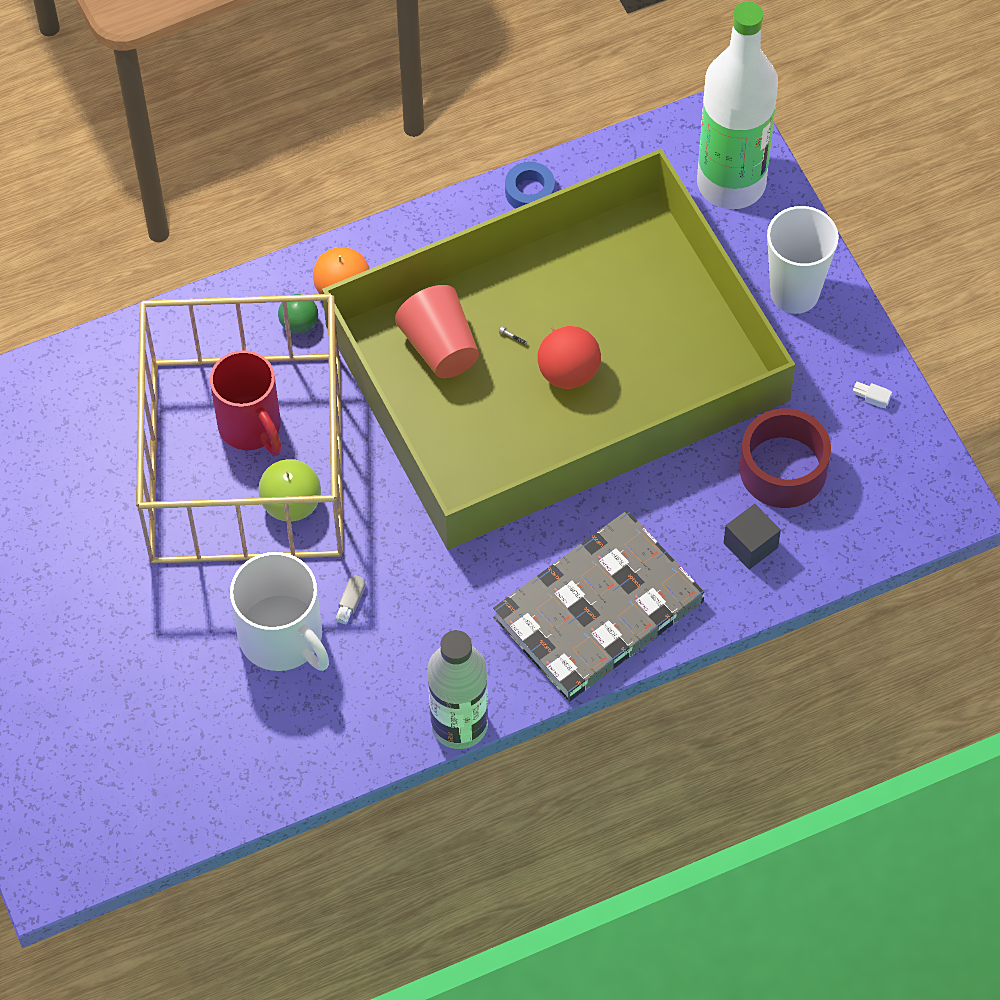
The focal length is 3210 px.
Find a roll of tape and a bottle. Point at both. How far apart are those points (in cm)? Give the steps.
Roll of tape: at (528, 174), depth ≈ 350.7 cm
Bottle: at (458, 692), depth ≈ 308.2 cm
Gap across the image ≈ 54.4 cm
Depth gap = 350.7 - 308.2 = 42.5 cm
Distance = √(gap across the image² + depth gap²) = √(54.4² + 42.5²) = 69.0 cm
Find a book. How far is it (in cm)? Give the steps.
Location: (598, 605)
Edge pixels: (528, 656), (667, 553)
Apparent size = √((667 - 528)² + (656 - 553)²) = 173 px
Real size ≈ 18.2 cm
Depth = focal length · real size / apparent size = 3210 · 18.2 / 173 = 337.7 cm
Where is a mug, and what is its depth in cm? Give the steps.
Location: (246, 401)
Edge pixels: (238, 351), (251, 449)
Apparent size = √((251 - 238)² + (449 - 351)²) = 99 px
Real size ≈ 10.4 cm
Depth = focal length · real size / apparent size = 3210 · 10.4 / 99 = 337.2 cm
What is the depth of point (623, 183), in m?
3.459
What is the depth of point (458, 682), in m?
3.074
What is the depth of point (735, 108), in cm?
333.2
